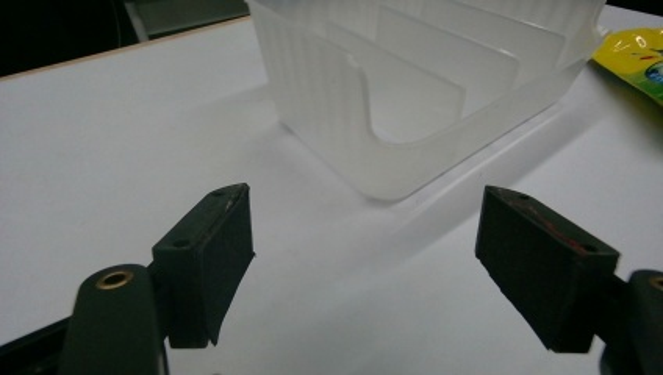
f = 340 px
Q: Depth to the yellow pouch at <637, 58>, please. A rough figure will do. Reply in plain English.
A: The camera sees the yellow pouch at <637, 58> at a depth of 29 centimeters.
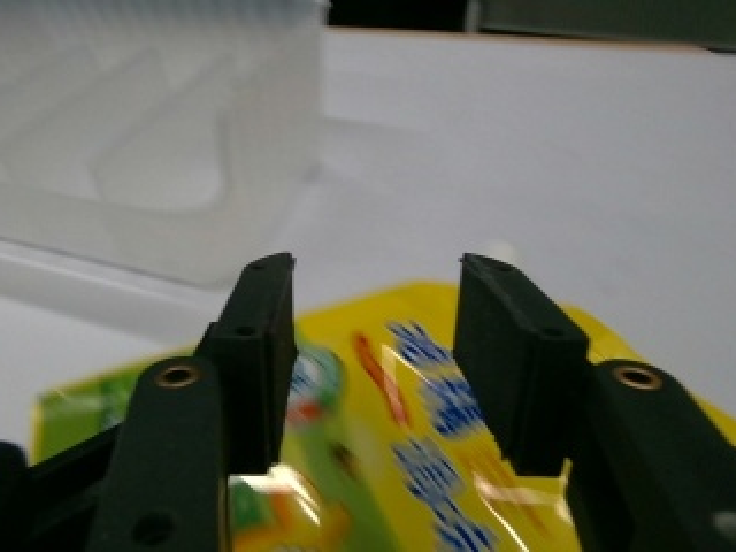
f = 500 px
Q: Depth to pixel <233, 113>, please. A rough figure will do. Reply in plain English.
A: The camera sees pixel <233, 113> at a depth of 18 centimeters.
